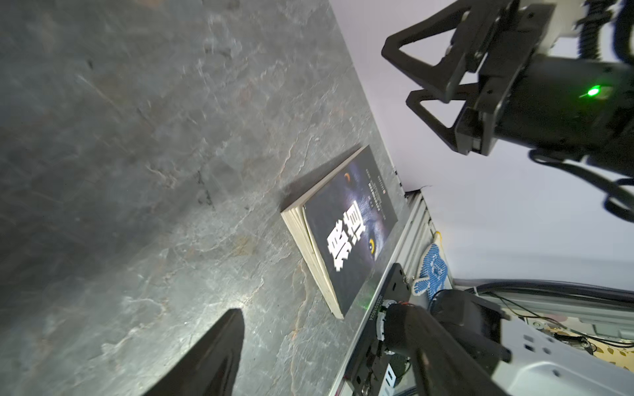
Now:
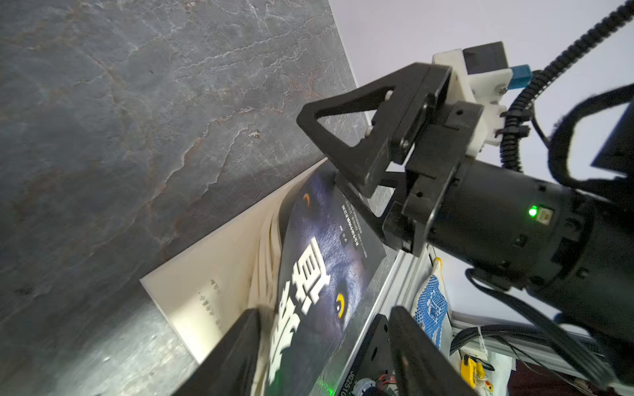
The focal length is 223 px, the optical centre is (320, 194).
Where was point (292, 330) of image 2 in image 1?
[348, 251]
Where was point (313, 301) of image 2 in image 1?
[357, 238]
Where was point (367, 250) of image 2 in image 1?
[385, 214]
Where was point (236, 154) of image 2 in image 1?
[310, 150]
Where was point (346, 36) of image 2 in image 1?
[360, 71]
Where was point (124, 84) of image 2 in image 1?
[266, 116]
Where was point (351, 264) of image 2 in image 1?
[376, 221]
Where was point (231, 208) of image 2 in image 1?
[311, 180]
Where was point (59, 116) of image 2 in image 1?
[249, 133]
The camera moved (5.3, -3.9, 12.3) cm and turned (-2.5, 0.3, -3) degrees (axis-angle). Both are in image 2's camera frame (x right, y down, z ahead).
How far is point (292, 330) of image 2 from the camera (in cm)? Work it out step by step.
Match in image 1: (348, 251)
Lens distortion: small, but non-square pixels can throw off triangulation
Estimated depth ≈ 17.0 cm
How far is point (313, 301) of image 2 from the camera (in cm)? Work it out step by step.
Match in image 1: (357, 238)
Lens distortion: small, but non-square pixels can throw off triangulation
Estimated depth ≈ 19.1 cm
